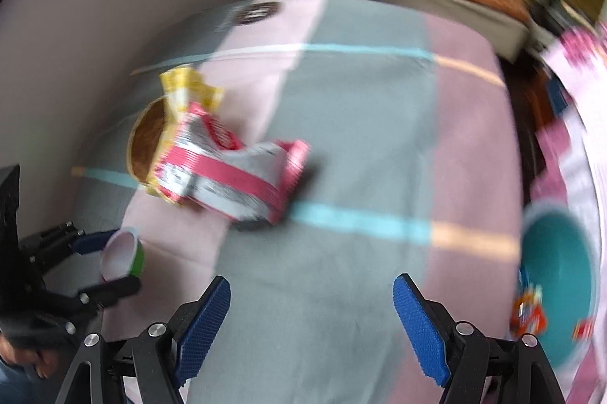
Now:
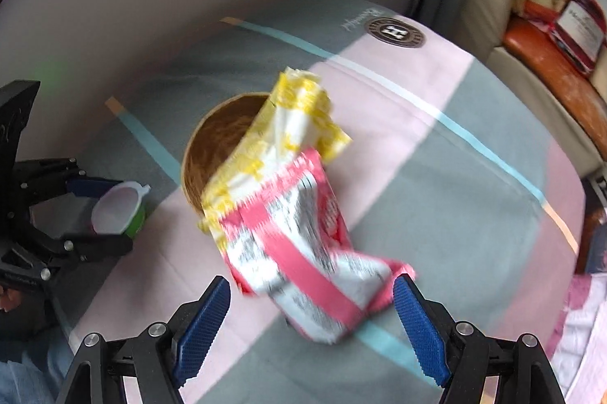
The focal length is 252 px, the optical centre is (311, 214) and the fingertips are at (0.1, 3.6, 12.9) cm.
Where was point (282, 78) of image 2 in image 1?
[163, 77]
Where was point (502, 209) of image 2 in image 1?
[386, 76]
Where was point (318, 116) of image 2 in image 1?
[194, 85]
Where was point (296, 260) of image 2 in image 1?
[195, 158]
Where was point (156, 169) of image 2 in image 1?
[120, 189]
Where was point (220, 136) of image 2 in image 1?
[149, 138]
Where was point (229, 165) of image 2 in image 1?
[158, 151]
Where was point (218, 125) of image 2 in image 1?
[144, 131]
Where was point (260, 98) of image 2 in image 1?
[162, 100]
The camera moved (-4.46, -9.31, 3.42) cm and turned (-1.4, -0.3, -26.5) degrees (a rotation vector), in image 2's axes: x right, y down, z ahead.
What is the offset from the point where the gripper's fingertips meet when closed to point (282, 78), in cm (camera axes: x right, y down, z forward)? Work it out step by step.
Match in image 1: (163, 77)
Lens distortion: too large to triangulate
Depth: about 13.9 cm
Right of the camera: about -1.8 cm
Down from the camera: about -8.4 cm
Offset = (right, down, depth) - fingertips = (-1.8, -8.4, 13.9) - (0.1, 3.6, 12.9) = (-1.9, -12.0, 1.0) cm
Is that point where the fingertips would close? no
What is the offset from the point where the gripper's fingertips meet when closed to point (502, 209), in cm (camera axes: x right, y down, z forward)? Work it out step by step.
Match in image 1: (386, 76)
Lens distortion: too large to triangulate
Depth: about 18.6 cm
Right of the camera: about 17.9 cm
Down from the camera: about -0.5 cm
Offset = (right, down, depth) - fingertips = (17.9, -0.5, 18.6) - (0.1, 3.6, 12.9) = (17.8, -4.1, 5.7) cm
Is that point where the fingertips would close? no
